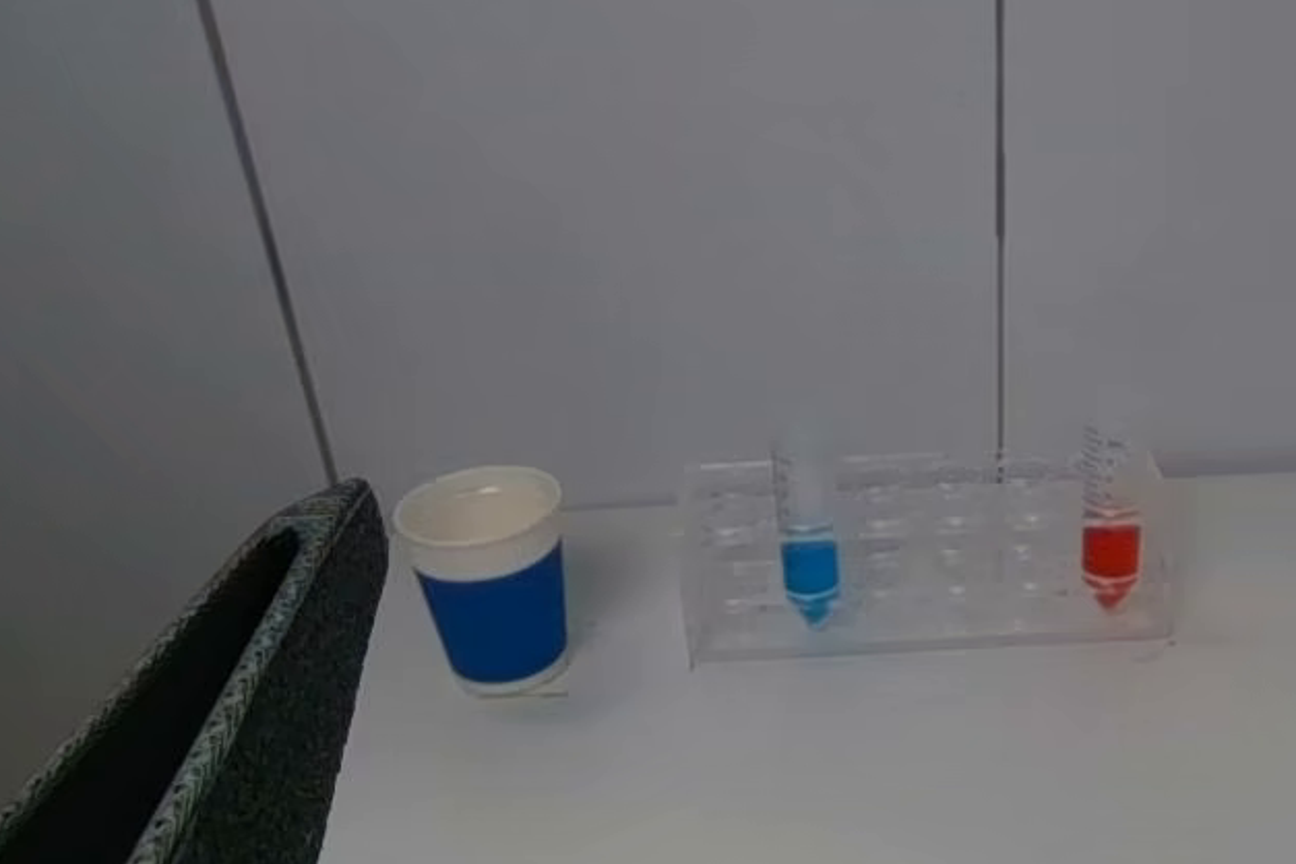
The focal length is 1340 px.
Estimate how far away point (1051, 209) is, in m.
0.73
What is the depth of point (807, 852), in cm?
53.7
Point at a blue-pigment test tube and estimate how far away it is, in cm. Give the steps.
Pixel: (800, 470)
Edge pixels: (797, 424), (816, 626)
Span in the image = √((816 − 797)² + (626 − 424)²) = 203 px
Real span ≈ 10.7 cm
Depth = focal length × real span / span in the image = 1340 × 10.7 / 203 = 70.6 cm
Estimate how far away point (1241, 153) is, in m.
0.71
